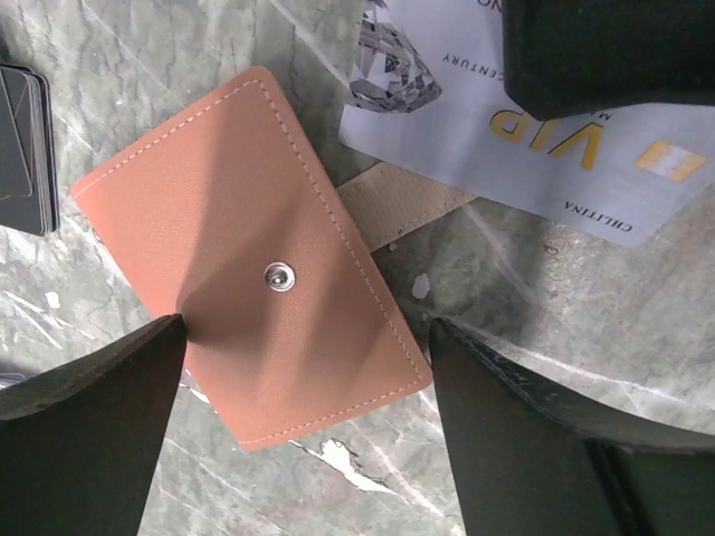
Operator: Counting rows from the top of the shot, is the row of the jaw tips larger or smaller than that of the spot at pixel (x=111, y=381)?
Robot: smaller
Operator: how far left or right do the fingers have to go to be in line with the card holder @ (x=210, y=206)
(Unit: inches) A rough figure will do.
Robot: 1 inch left
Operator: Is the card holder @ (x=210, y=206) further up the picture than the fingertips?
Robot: yes
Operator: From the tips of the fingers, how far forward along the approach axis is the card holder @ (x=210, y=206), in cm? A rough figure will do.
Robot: 2 centimetres
